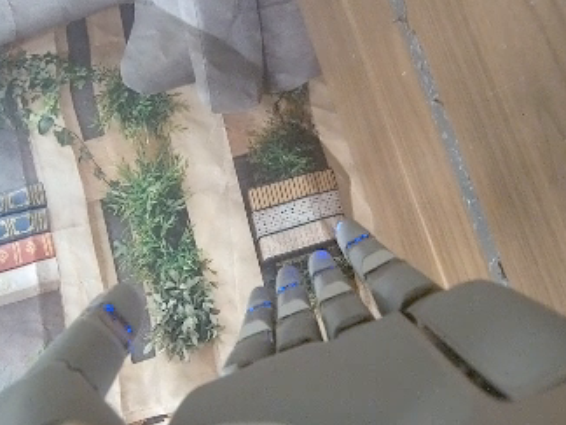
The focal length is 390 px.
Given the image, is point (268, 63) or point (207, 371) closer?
point (207, 371)

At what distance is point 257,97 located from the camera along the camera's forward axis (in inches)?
21.39

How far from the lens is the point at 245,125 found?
0.532 m

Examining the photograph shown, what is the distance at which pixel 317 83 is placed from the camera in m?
0.557

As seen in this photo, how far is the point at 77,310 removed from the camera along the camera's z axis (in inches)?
19.66

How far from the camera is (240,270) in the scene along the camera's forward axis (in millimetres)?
510

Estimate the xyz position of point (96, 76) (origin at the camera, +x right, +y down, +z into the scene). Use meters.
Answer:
(-0.253, -0.168, 0.545)

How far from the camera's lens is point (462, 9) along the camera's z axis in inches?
8.59

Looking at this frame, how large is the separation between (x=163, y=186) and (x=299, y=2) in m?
0.295

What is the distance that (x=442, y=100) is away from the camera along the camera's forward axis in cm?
26.3

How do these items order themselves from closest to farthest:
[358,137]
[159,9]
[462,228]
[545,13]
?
1. [545,13]
2. [462,228]
3. [358,137]
4. [159,9]

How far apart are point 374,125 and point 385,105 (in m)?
0.044

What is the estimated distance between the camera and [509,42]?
0.190 metres

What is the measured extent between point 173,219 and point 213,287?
98 mm

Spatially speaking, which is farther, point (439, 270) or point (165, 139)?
point (165, 139)

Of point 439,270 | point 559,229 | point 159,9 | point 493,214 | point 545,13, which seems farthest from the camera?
point 159,9

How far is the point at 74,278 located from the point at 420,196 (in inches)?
17.16

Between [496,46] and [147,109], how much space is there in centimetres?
44.1

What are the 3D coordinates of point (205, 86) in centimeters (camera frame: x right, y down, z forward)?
(-10.5, -15.4, 54.1)

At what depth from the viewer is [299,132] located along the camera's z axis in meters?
0.539

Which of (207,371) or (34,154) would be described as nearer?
(207,371)

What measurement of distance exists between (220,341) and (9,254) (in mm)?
299

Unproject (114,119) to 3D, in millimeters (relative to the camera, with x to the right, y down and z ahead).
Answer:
(-225, -112, 531)
